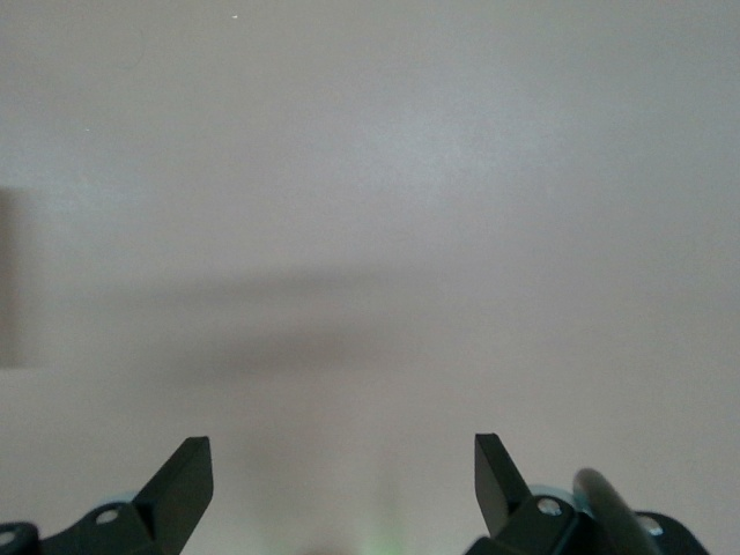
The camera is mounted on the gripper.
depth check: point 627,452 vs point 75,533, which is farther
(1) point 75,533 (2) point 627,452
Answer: (2) point 627,452
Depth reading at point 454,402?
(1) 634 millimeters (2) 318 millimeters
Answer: (1) 634 millimeters
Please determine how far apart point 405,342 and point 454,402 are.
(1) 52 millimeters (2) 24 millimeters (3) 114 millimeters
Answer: (3) 114 millimeters
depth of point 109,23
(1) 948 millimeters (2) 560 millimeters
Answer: (2) 560 millimeters
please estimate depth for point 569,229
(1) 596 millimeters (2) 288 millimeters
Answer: (1) 596 millimeters
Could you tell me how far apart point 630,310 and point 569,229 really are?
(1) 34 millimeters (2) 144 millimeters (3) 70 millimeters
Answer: (2) 144 millimeters
